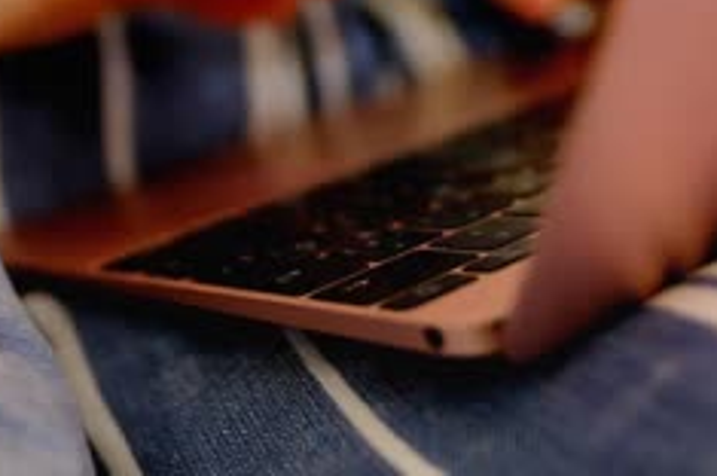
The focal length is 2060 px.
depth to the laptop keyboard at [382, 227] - 58.8 cm
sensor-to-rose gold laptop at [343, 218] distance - 61.1 cm
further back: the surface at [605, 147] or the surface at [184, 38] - the surface at [184, 38]
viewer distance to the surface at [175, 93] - 78.5 cm
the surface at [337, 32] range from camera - 83.7 cm
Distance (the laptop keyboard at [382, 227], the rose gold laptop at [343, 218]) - 2.5 cm
